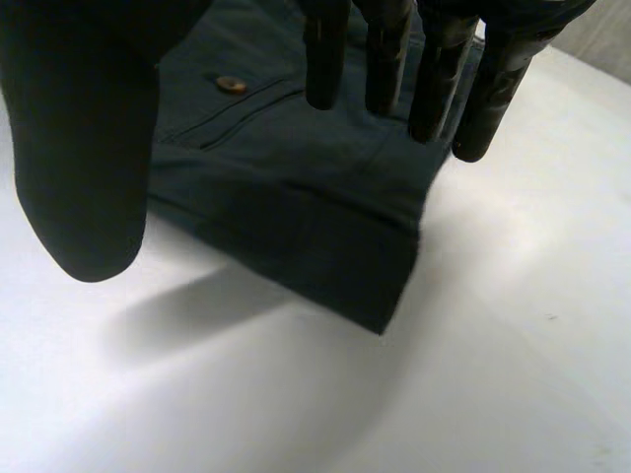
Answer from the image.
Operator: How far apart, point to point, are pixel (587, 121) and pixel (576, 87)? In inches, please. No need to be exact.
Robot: 4 inches
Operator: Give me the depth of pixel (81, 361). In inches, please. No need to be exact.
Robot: 5 inches
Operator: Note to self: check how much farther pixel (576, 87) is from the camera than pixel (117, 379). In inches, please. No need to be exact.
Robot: 13 inches
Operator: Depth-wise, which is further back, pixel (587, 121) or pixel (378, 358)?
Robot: pixel (587, 121)
